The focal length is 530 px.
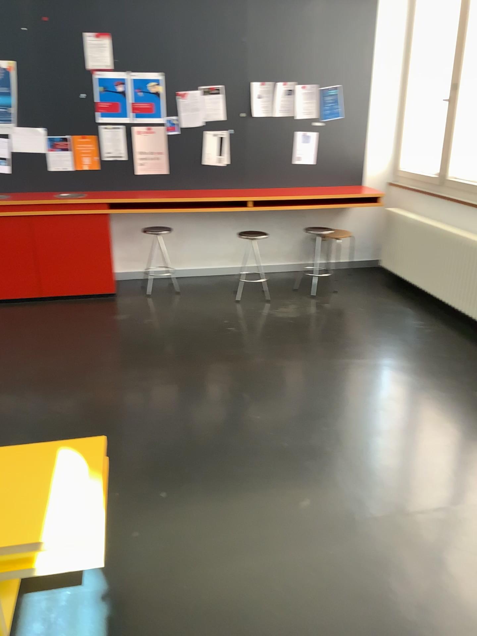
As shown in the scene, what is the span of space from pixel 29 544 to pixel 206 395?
5.60 ft

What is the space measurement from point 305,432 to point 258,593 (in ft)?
3.45

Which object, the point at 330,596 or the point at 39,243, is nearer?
the point at 330,596

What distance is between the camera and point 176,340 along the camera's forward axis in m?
3.93

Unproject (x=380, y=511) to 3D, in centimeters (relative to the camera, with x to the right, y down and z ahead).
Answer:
(60, 84, 223)

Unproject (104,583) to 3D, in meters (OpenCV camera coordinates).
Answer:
(-0.47, 0.97, 1.89)

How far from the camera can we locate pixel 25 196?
4.55m

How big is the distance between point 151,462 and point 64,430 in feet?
1.87

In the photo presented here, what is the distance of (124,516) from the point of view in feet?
7.21

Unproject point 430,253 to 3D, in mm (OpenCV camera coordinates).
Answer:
(1671, -501, 4605)

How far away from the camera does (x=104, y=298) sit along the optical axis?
15.8ft

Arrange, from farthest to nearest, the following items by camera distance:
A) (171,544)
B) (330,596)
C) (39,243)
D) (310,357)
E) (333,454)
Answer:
(39,243), (310,357), (333,454), (171,544), (330,596)

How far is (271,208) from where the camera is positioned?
4938mm

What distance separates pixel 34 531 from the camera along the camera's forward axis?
5.10 ft

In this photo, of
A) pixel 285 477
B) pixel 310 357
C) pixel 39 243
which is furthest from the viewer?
pixel 39 243

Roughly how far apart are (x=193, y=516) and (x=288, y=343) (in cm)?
188

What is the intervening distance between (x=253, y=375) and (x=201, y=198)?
2016 mm

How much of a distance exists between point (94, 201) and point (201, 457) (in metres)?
2.81

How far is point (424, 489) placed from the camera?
7.77 ft

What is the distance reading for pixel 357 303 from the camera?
4.72m

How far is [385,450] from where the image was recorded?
264 centimetres

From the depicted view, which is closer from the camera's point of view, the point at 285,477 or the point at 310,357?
the point at 285,477

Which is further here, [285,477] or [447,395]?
[447,395]
